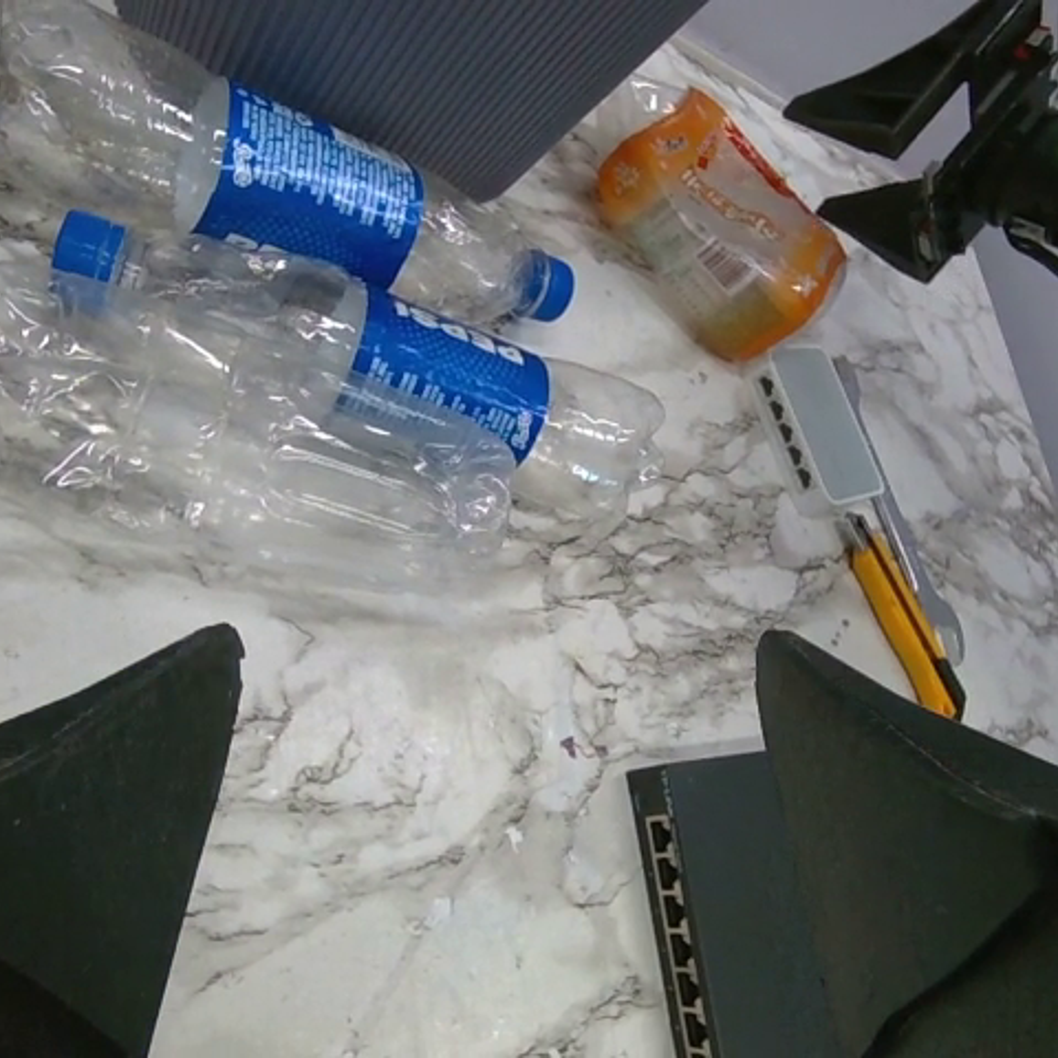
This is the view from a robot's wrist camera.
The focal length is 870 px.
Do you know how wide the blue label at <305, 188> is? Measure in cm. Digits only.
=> 4.7
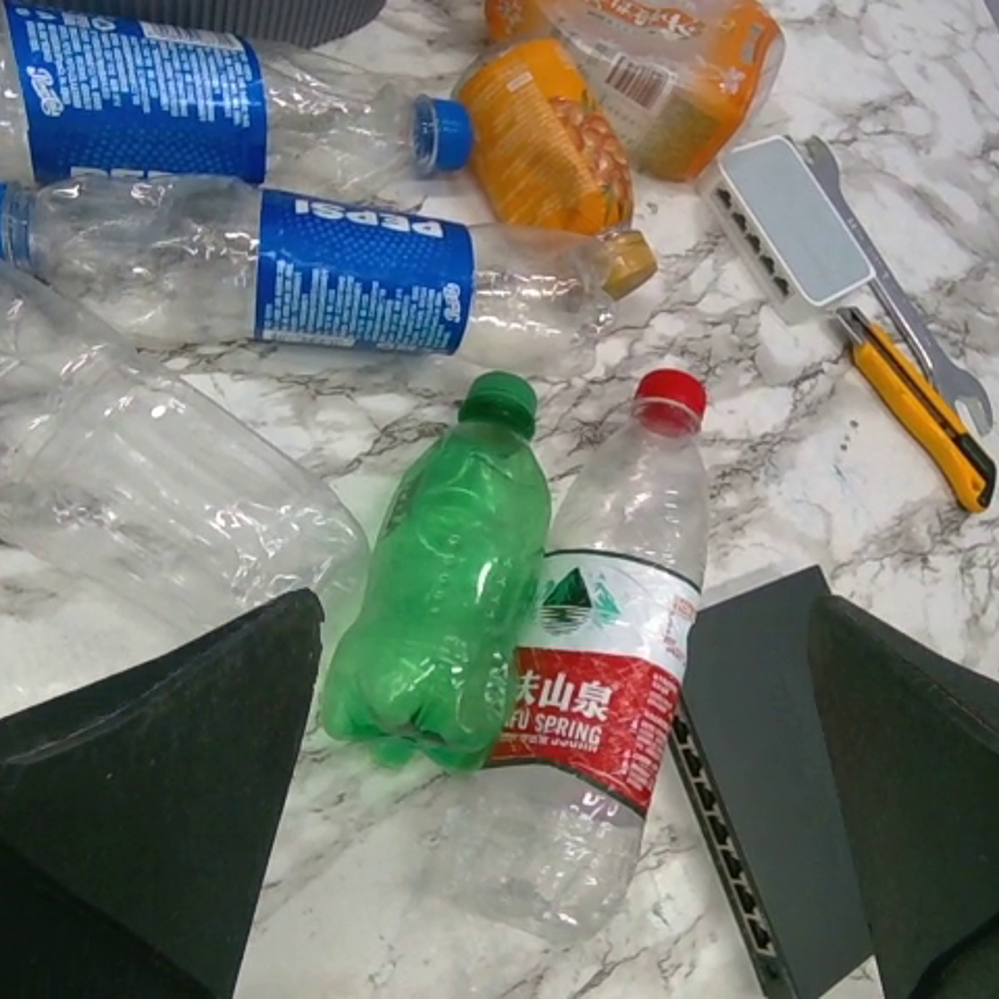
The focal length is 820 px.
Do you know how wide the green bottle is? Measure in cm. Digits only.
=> 5.7
